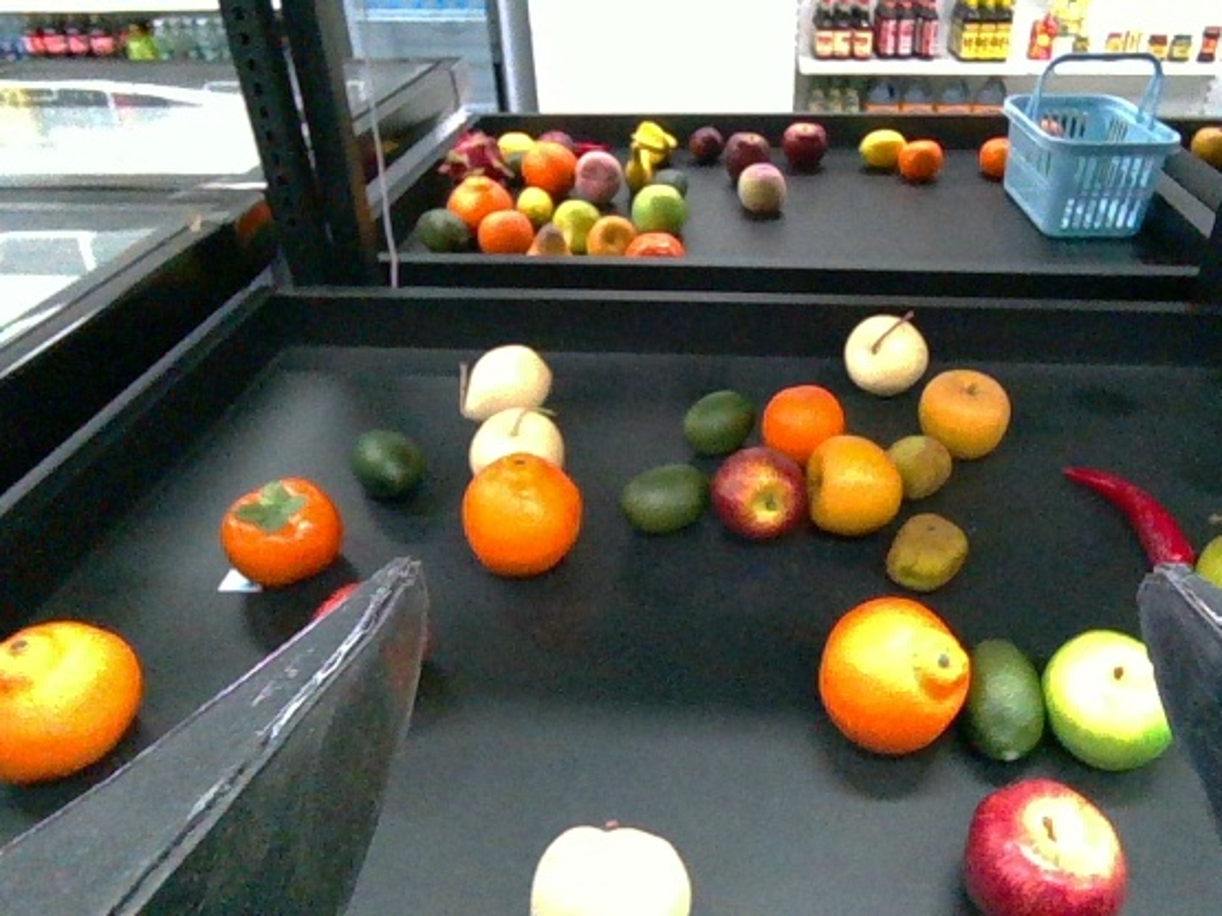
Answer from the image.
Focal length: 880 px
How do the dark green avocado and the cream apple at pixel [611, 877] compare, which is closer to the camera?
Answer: the cream apple
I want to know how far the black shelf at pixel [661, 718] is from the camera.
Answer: 0.607 meters
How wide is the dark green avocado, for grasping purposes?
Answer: 0.048 meters
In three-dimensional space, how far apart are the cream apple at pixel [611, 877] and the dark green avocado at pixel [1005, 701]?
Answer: 0.280 meters
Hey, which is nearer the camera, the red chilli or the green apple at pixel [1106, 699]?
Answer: the green apple
